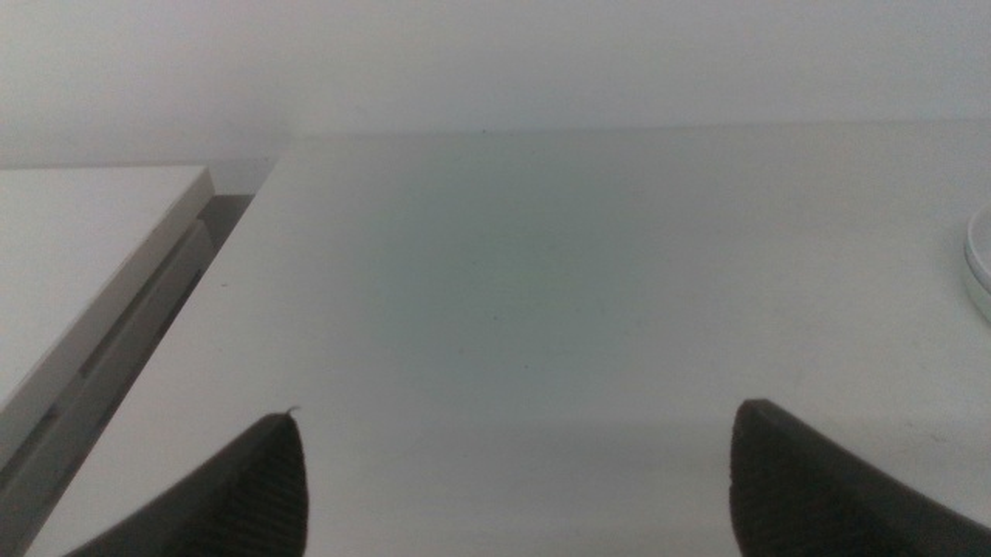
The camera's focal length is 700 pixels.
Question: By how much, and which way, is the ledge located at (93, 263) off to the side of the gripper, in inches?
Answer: 10.6 inches to the left, approximately.

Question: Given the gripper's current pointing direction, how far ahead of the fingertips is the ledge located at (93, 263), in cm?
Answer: 33.9 centimetres from the fingertips.

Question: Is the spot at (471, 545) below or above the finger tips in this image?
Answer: In the image, the spot at (471, 545) is below the finger tips.

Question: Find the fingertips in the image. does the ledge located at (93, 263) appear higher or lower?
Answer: In the image, the ledge located at (93, 263) appears higher than the fingertips.

